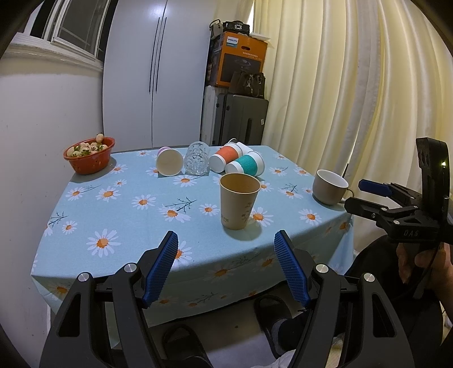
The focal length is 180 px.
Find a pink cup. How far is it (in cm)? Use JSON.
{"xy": [169, 162], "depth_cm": 43.9}
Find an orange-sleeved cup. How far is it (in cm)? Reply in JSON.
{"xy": [226, 156], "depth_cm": 48.8}
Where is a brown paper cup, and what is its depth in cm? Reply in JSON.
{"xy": [240, 204], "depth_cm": 27.9}
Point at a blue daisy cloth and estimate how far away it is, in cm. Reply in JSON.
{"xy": [127, 209], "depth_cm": 31.8}
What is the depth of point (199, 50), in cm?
127.1
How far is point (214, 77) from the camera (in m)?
1.333
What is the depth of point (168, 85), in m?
1.367
